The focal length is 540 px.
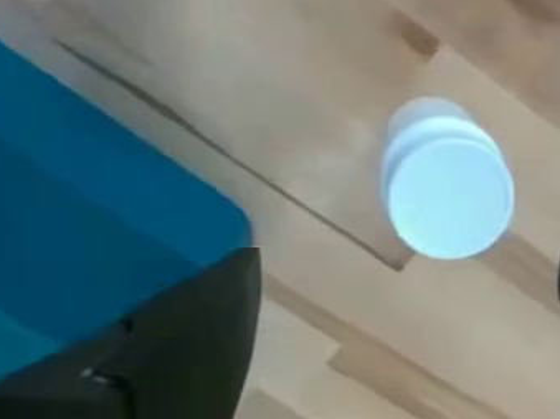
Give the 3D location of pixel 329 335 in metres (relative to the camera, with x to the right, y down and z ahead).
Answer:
(0.023, 0.057, 0.243)

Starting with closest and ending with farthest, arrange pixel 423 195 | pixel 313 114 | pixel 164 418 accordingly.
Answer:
pixel 164 418
pixel 423 195
pixel 313 114

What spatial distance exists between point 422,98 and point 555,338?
12.3cm

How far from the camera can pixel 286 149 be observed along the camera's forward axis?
0.22 meters

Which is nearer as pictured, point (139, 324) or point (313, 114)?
point (139, 324)

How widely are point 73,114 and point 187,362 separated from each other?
0.590 feet

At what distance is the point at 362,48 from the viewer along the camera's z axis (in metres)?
0.20

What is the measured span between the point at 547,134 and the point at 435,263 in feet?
0.23

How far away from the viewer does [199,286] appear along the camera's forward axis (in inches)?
3.48

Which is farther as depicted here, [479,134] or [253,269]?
[479,134]

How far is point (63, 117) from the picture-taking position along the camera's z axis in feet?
0.76

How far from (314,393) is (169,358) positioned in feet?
0.65

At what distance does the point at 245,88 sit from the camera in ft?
0.71

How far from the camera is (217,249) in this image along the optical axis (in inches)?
9.23

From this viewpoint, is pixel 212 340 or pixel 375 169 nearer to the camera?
pixel 212 340

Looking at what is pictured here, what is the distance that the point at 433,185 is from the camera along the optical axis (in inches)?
5.57

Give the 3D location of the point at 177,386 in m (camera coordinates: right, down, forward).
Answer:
(-0.013, 0.023, 0.072)

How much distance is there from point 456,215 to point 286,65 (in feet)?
0.33

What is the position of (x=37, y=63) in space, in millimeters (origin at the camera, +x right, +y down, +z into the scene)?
(-95, -58, 229)

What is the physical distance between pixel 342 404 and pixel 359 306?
0.05m

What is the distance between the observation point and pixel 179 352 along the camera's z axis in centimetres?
7.2

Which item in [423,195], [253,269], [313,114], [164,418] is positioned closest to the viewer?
[164,418]

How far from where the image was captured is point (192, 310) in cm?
7.9
